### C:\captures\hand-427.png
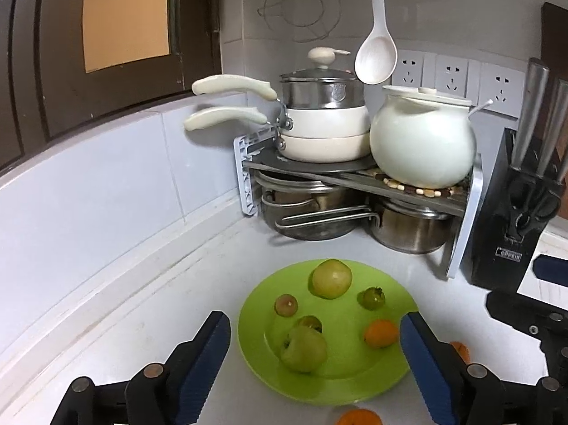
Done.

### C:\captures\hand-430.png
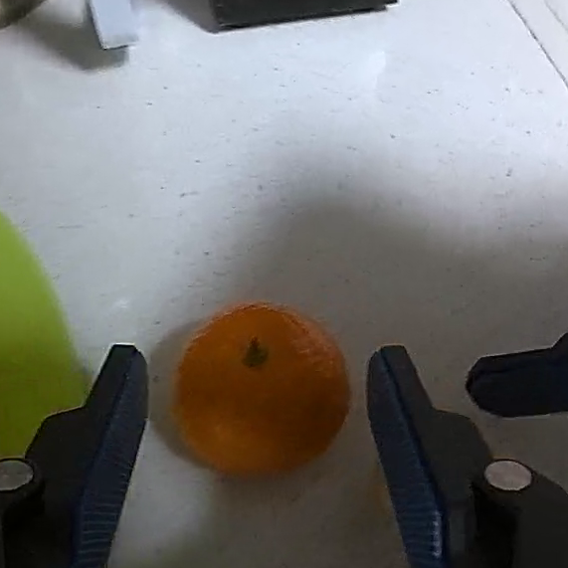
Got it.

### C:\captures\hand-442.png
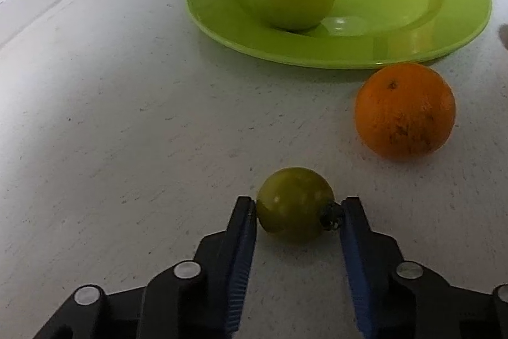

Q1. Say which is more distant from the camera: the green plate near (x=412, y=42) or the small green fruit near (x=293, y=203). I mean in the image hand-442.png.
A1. green plate

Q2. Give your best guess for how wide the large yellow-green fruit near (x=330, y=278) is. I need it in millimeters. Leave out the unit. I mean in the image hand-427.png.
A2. 50

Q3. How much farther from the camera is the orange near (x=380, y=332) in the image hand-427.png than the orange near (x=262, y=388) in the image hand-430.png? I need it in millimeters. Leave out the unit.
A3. 167

